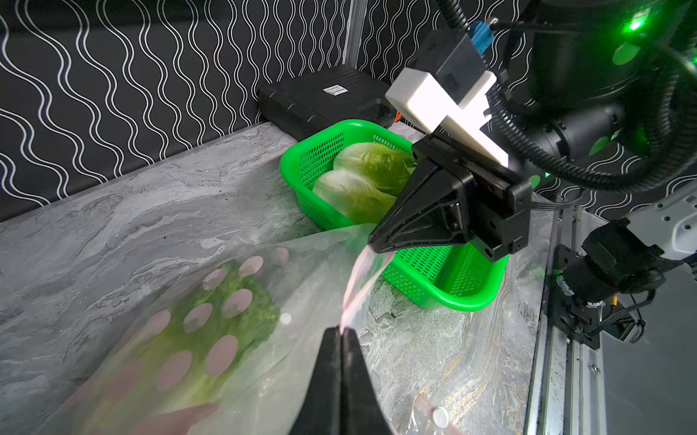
Prompt: Taking depth into account, what's the distance between the spot at pixel <480, 393> and the spot at pixel <138, 64>? Use inches. Tell me briefly.
Response: I'd say 28.3 inches.

Prompt: depth from camera for the spot at pixel <480, 393>
Use inches. Tell me briefly.
Response: 12.5 inches.

Prompt: Camera distance of the spot at pixel <226, 150>? Use inches. Tell me briefly.
Response: I'd estimate 21.8 inches.

Prompt: What distance separates the spot at pixel <108, 37> from the camera? Use inches. Tell me briefly.
Response: Somewhere near 15.1 inches.

